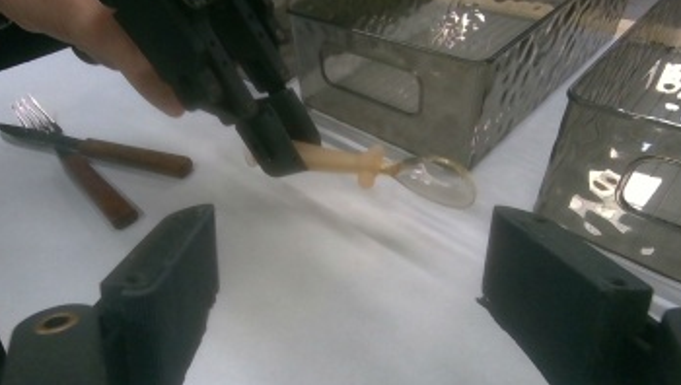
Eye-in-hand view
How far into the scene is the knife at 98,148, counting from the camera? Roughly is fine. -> 0.30 m
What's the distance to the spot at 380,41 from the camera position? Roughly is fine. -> 0.25 m
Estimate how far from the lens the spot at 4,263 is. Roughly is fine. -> 0.24 m
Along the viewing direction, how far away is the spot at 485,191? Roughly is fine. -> 0.26 m
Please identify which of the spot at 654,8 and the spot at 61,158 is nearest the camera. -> The spot at 654,8
